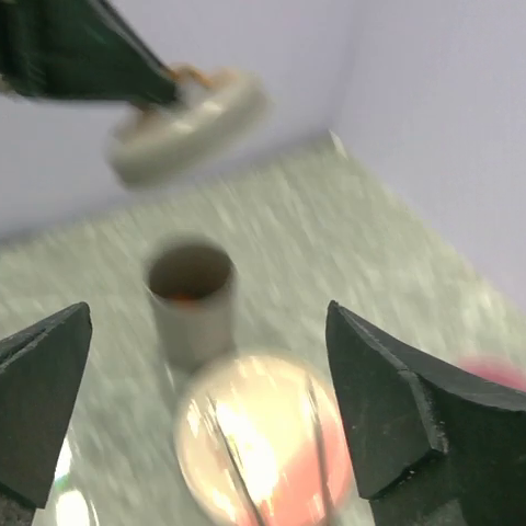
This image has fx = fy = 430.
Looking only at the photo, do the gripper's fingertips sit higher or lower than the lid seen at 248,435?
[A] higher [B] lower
A
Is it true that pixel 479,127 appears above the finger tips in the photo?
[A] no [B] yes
B
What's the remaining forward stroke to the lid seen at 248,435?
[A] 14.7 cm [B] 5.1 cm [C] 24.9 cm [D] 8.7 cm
D
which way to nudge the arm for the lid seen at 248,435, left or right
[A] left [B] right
B
